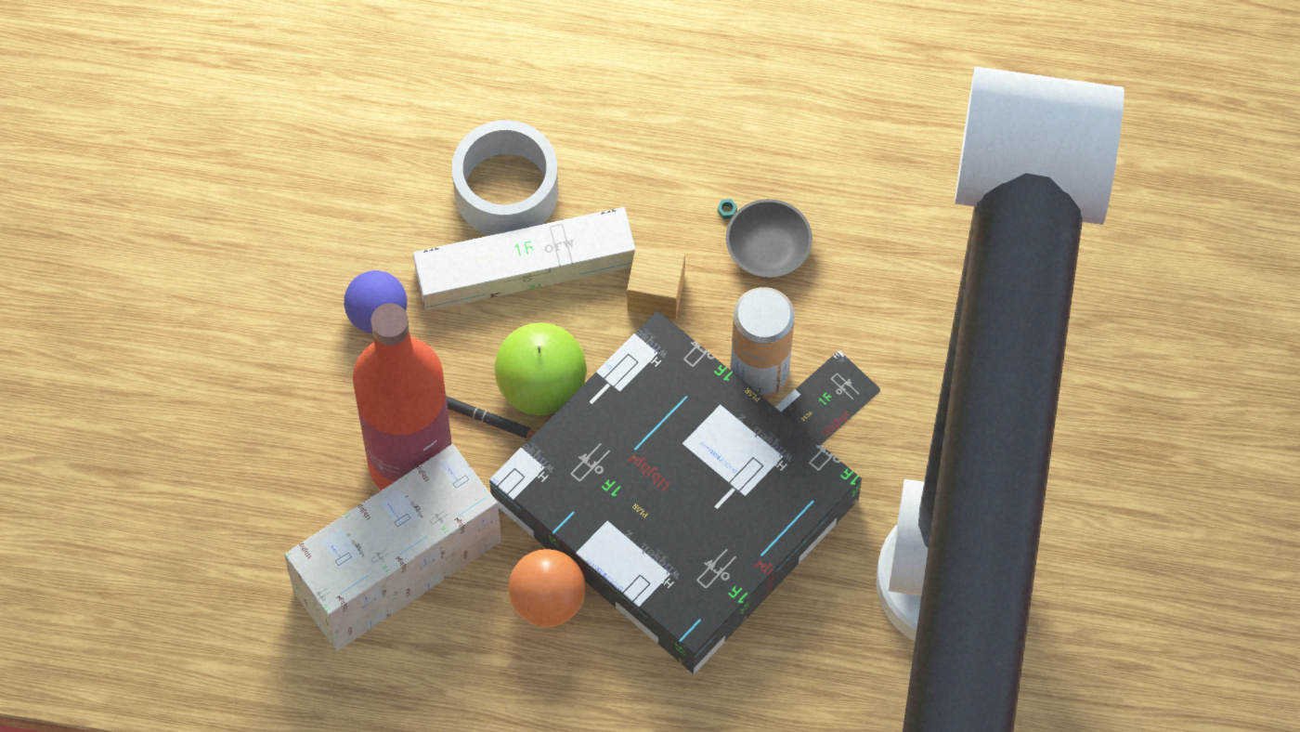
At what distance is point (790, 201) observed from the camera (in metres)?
3.361

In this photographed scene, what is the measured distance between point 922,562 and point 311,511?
55.1 cm

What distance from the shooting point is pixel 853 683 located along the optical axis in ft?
10.414

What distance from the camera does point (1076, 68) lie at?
11.209 feet

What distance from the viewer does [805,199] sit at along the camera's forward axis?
3.361 metres

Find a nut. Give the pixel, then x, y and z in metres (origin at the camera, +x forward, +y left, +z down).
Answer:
[727, 203], at (3.354, -0.071, -0.148)

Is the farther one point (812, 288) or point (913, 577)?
point (812, 288)

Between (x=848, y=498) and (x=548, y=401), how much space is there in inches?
10.87

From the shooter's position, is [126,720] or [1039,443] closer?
[1039,443]

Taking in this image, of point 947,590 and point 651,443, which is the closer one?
point 947,590

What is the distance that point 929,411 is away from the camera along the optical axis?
10.751ft

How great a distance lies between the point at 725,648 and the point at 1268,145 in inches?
27.71

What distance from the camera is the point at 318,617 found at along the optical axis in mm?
3161

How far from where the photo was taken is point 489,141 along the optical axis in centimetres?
335.0

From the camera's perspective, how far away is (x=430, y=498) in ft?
10.306

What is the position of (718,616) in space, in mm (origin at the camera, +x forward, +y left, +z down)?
(3141, -58, 214)

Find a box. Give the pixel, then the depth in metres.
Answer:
[394, 547], 3.123 metres

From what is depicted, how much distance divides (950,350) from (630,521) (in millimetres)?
467

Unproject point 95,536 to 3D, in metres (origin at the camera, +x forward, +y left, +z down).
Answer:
(3.227, 0.488, 0.150)
